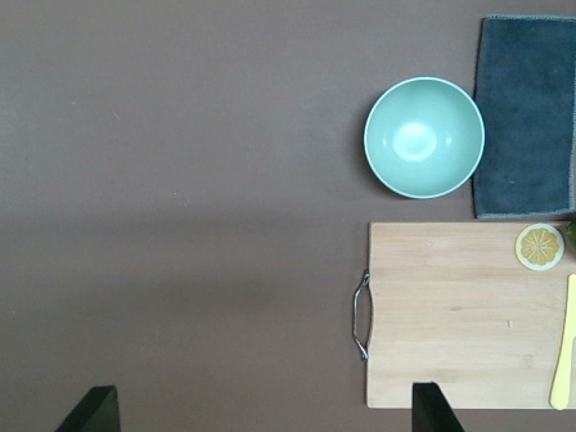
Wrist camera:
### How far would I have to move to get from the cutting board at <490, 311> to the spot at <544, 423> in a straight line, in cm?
about 16.9 cm

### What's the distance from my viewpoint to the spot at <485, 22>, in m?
about 0.575 m

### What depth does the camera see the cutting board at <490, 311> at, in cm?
about 60.6 cm

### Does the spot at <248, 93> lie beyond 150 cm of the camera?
no

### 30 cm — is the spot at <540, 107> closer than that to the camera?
no

